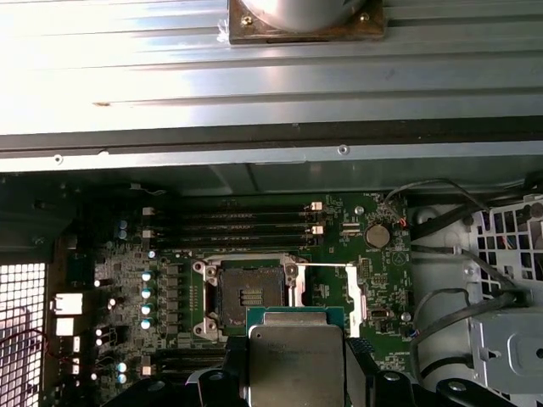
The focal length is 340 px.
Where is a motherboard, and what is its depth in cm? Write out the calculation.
Position in the image: (183, 266)
Edges: (105, 303), (411, 272)
Size in the image = √((411 − 105)² + (303 − 272)²) = 308 px
Real size ≈ 27.3 cm
Depth = focal length × real size / size in the image = 340 × 27.3 / 308 = 30.1 cm
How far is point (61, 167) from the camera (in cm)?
16.2
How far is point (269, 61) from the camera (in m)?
0.34
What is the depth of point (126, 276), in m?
0.30
